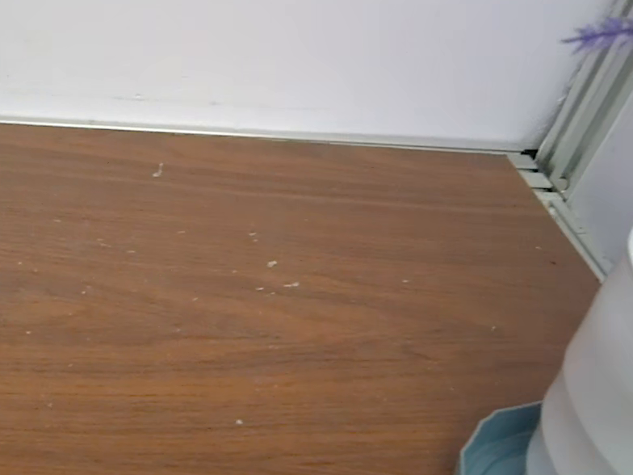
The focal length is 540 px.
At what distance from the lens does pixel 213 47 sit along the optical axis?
48.7cm

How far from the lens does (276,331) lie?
339 millimetres

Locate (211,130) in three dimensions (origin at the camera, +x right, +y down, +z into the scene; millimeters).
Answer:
(-102, -95, 525)

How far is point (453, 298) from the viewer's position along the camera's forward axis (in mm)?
396

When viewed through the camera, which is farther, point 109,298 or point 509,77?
point 509,77

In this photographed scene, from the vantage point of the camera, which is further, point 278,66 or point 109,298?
point 278,66

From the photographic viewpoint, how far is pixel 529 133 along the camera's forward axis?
59.9cm

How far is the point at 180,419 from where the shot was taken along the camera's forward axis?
26.8 centimetres

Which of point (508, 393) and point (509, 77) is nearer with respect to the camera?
point (508, 393)

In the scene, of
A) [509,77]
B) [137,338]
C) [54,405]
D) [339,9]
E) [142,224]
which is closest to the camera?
[54,405]

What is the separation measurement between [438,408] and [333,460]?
2.77 inches

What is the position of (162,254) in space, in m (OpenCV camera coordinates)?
(-0.112, 0.011, 0.386)

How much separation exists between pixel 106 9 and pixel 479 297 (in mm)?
359

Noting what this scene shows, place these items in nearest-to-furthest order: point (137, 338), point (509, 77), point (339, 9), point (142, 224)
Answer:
point (137, 338), point (142, 224), point (339, 9), point (509, 77)

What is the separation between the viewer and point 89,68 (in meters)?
0.469

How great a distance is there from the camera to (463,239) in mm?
460

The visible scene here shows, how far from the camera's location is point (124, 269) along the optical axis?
36.3 centimetres

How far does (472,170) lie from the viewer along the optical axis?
0.560 meters

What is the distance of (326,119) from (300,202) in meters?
0.109

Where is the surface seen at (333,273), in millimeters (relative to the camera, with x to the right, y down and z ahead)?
(9, 25, 399)

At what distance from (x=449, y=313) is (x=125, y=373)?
0.211 metres

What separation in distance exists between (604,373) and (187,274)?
24.5 centimetres

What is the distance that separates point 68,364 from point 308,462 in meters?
0.143
